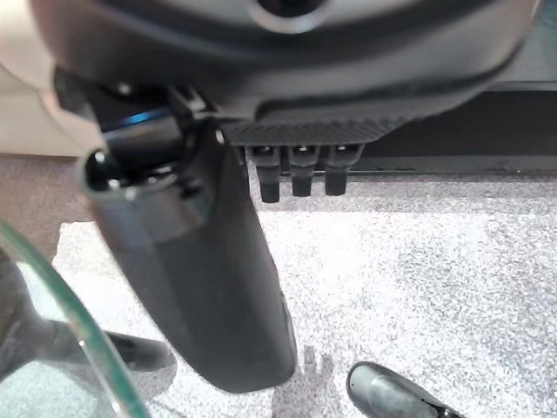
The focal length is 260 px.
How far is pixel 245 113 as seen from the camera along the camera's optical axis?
0.061 meters

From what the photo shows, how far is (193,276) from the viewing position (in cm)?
6.3

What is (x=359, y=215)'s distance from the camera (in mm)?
484

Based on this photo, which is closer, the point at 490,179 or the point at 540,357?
the point at 540,357

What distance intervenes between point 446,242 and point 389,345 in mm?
198

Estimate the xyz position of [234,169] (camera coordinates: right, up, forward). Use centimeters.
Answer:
(-1.1, 1.3, 6.9)

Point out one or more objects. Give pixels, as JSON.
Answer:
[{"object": "clear glass tabletop", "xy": [83, 335]}]

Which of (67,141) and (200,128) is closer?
(200,128)

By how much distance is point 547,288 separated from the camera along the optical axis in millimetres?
391

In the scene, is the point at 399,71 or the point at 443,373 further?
the point at 443,373

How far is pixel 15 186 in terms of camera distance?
610 millimetres

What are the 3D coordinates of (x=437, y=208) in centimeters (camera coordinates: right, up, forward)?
(28.9, 1.8, 47.1)

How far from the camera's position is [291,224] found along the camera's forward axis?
19.49 inches

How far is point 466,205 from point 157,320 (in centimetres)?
54.6

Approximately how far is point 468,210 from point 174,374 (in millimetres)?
559

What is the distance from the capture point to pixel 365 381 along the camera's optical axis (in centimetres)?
34.8

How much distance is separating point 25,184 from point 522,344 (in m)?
0.995

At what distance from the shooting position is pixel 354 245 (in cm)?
45.8
